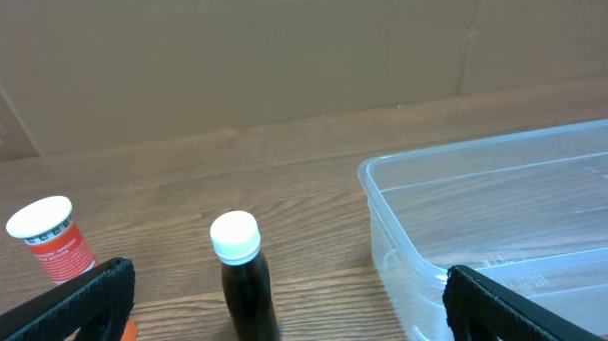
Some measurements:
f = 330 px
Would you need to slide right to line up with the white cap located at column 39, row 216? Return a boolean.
false
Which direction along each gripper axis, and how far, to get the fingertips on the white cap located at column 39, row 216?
15.2 cm left; 4.5 cm down; 9.1 cm forward
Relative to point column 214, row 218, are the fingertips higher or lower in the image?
lower
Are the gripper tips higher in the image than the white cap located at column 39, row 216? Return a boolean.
false
